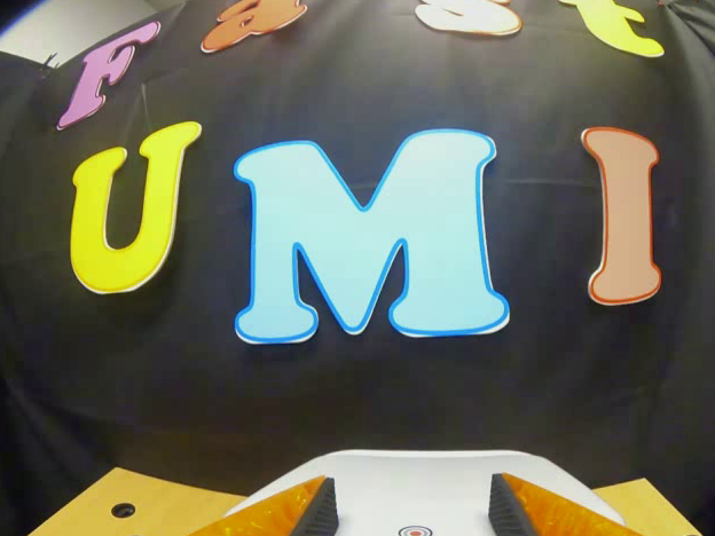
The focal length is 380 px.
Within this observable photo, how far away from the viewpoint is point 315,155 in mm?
477

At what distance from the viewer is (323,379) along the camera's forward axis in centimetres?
47.1

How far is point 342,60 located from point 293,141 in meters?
0.18

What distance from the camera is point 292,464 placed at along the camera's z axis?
19.33 inches

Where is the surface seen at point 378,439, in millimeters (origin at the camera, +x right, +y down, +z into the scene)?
(24, 277, 467)

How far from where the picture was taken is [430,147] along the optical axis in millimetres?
456

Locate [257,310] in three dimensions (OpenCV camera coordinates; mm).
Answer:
(-135, 61, 471)

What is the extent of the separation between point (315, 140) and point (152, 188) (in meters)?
0.28

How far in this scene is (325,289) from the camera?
45.6 centimetres

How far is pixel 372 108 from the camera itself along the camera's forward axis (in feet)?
1.57

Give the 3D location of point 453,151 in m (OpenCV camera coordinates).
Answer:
(0.120, -0.179, 0.451)

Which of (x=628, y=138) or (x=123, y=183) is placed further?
(x=123, y=183)

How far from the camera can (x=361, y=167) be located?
0.47 m

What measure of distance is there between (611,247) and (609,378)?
0.24 m

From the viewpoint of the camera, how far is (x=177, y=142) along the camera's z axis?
52.1 centimetres

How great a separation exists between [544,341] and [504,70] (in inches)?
18.79

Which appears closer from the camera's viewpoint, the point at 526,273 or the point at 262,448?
the point at 526,273

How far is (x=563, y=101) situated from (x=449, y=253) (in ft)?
1.12

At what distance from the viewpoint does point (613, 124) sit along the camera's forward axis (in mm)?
428

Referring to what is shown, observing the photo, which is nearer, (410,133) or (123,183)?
(410,133)

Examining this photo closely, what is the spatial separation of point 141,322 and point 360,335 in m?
0.37
